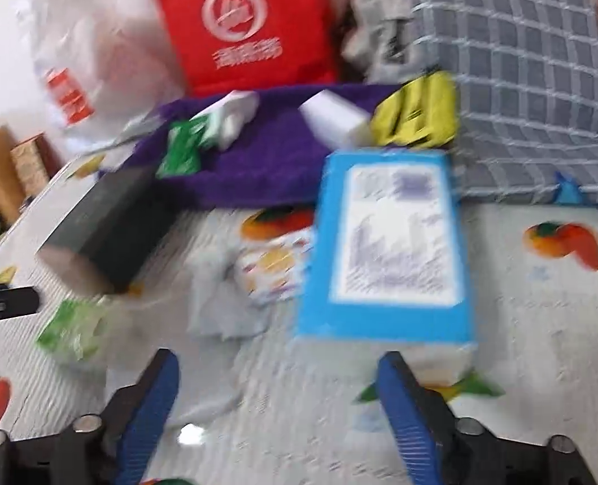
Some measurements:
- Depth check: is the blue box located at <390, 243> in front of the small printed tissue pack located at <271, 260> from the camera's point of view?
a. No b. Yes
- b
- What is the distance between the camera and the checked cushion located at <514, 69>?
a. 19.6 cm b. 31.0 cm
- b
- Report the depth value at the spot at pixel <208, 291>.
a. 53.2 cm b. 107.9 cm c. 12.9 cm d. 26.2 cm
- d
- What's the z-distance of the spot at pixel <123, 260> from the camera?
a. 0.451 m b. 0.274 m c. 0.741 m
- b
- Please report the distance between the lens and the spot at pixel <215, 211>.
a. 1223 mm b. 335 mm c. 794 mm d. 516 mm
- b
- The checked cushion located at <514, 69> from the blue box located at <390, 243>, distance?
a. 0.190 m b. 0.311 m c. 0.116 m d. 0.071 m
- b
